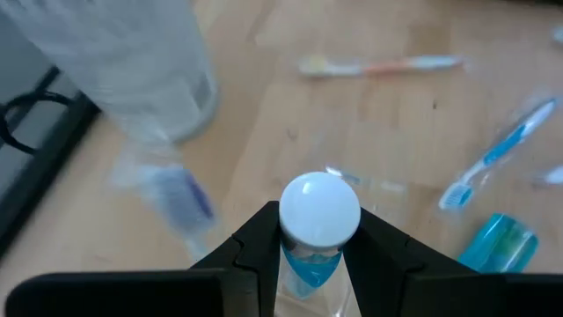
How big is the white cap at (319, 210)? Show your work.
True span ≈ 2.2 cm
Edges: (280, 210), (360, 210)
Span in pixels = 360 - 280 = 80 px
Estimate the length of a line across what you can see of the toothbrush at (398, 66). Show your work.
True span ≈ 17.1 cm
Edges: (298, 66), (453, 66)
Span in pixels = 453 - 298 = 155 px
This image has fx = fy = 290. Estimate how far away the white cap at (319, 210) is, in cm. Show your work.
Distance from the camera = focal length · true span / span in pixels = 290 · 2.2 / 80 = 8.0 cm
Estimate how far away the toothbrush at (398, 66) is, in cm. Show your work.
Distance from the camera = focal length · true span / span in pixels = 290 · 17.1 / 155 = 32.0 cm
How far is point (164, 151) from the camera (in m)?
0.274
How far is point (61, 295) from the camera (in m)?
0.036
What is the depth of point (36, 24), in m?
0.151
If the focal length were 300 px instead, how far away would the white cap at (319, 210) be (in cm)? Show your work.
Distance from the camera = focal length · true span / span in pixels = 300 · 2.2 / 80 = 8.2 cm
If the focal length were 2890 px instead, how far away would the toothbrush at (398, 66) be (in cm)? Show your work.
Distance from the camera = focal length · true span / span in pixels = 2890 · 17.1 / 155 = 318.8 cm
